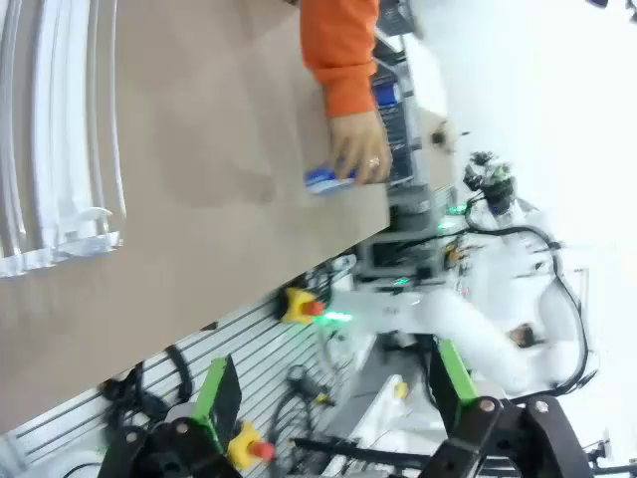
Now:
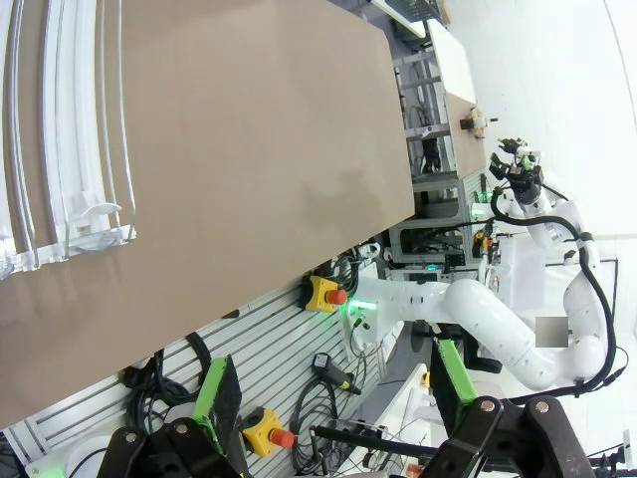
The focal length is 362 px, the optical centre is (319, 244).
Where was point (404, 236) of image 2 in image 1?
[375, 250]
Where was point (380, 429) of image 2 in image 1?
[354, 441]
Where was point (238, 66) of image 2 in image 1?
[224, 76]
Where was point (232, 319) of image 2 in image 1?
[210, 331]
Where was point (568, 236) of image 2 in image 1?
[541, 245]
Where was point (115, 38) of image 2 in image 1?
[107, 41]
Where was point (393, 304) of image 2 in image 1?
[367, 315]
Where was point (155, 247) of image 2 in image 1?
[140, 255]
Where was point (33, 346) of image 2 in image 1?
[17, 355]
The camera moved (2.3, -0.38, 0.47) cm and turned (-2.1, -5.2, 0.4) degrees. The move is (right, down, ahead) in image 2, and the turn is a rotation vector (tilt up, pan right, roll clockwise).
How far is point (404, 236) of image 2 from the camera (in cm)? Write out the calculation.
Same point in image 1: (375, 250)
Lens distortion: small
Without the rotation = (375, 250) rotated by (2.1, 5.2, -0.4) degrees = (409, 236)
Disparity in x = 409 - 404 = 5 px, too small to triangulate
Depth ≈ 293.1 cm
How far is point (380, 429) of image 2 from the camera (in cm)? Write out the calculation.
Same point in image 1: (354, 441)
Lens distortion: too large to triangulate
Depth ≈ 92.8 cm
